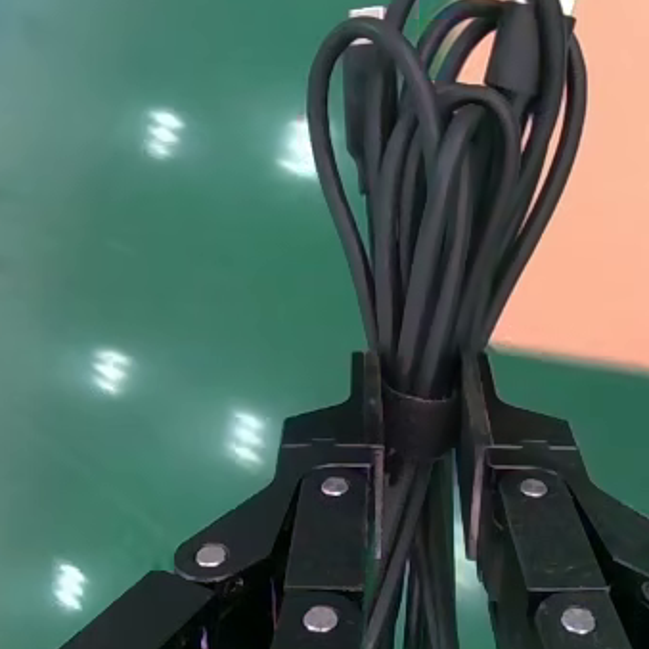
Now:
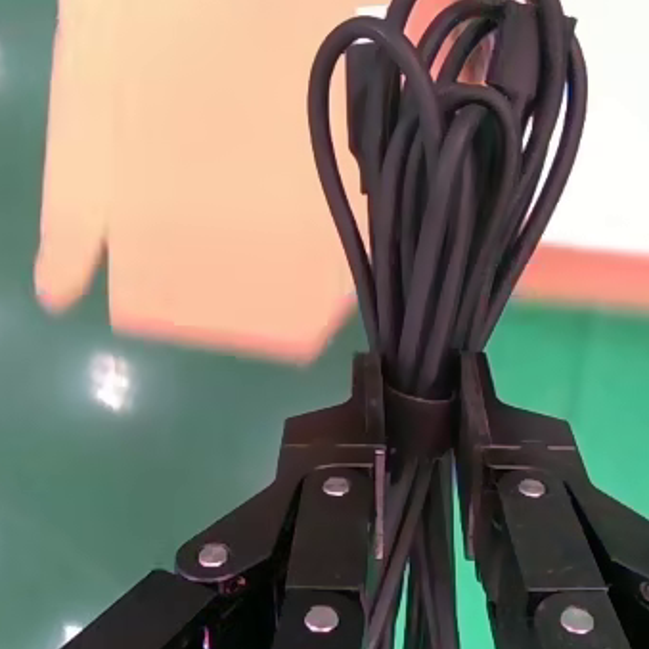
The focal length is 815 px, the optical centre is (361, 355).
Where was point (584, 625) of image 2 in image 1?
on the gripper
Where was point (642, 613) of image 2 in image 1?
on the gripper
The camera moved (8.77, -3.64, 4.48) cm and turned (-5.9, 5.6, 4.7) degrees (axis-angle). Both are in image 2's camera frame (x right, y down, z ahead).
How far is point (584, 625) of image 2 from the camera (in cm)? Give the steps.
Same point in image 1: it moves with the camera, so can't triangulate
Depth ≈ 9.2 cm
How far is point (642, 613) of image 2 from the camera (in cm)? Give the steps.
Same point in image 1: it moves with the camera, so can't triangulate
Depth ≈ 10.5 cm
